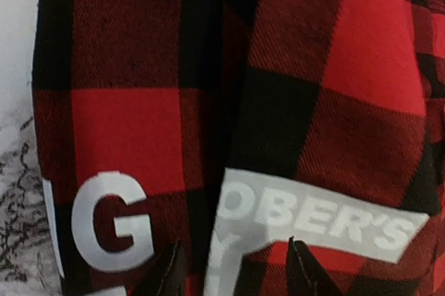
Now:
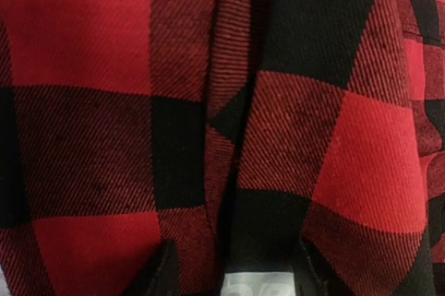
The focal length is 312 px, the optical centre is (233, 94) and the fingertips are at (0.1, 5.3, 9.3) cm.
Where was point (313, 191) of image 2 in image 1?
[323, 74]
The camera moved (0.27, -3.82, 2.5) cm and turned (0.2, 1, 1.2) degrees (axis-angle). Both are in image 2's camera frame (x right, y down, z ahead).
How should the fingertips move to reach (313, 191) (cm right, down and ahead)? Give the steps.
In image 1: (323, 74)
Lens distortion: small
Without the rotation = (323, 74) rotated by (-0.2, -1, -1.2) degrees = (317, 73)
Parallax in y = 73 - 191 = -118 px
Pixels from centre = 73 - 94 = -21 px
Depth = (focal length × move down - pixels from centre × move ahead) / parallax = (312 × (-3.82) - (-21) × 2.5) / (-118) = (-1191.84 - (-52.5)) / (-118) = -1139.34 / (-118) = 9.7 cm
Right of the camera ≈ 2.6 cm
Down from the camera ≈ 3.2 cm
Offset = (right, down, depth) - fingertips = (2.6, 3.2, 9.7) - (0.1, 5.3, 9.3) = (2.5, -2.1, 0.4) cm
Between the fingers? maybe
